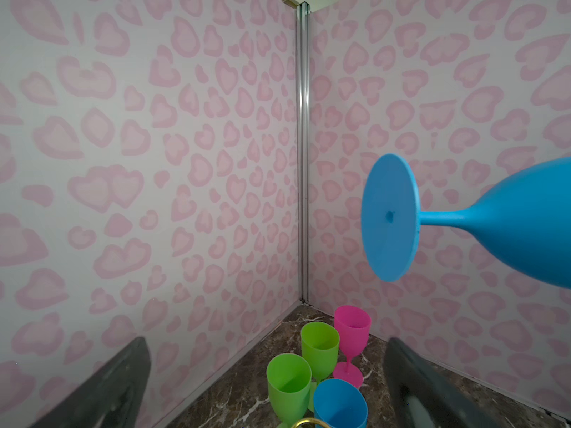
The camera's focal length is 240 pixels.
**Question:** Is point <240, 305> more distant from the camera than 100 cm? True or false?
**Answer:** False

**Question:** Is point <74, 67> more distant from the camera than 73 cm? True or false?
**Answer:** False

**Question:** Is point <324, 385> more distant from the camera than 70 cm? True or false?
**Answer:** False

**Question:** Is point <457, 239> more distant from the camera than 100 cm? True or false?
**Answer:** False

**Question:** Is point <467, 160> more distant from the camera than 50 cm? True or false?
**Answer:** True

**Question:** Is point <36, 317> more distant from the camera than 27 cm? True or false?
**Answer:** True

